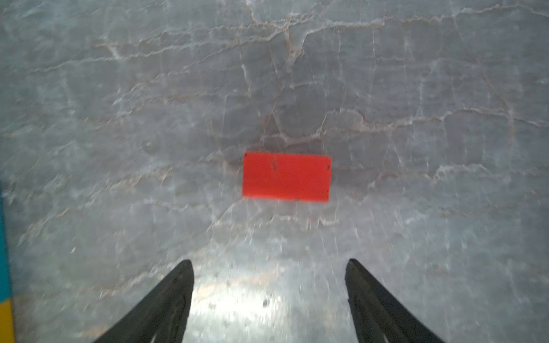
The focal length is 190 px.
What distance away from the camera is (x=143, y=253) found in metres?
0.152

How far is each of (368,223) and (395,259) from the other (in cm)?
3.4

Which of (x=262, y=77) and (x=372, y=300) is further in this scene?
(x=262, y=77)

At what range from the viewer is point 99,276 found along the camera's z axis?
0.154m

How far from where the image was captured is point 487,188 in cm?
14.5

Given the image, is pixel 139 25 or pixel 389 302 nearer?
pixel 389 302

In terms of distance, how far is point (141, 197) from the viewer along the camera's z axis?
5.95 inches

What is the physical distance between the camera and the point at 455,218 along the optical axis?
14.6cm

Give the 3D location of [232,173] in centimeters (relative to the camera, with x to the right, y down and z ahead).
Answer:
(-2.9, 0.6, 14.9)

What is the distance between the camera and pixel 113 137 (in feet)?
0.492

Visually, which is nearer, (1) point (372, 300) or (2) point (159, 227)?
(1) point (372, 300)

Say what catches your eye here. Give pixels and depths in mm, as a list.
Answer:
- red block (286, 176): 133 mm

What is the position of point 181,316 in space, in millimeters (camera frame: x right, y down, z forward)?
(-39, 62, 85)

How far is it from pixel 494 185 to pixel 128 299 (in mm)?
297

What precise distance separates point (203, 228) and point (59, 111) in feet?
0.466

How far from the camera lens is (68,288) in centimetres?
15.5

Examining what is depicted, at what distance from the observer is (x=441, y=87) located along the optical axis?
0.144 m

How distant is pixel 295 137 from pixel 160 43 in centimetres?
12.4
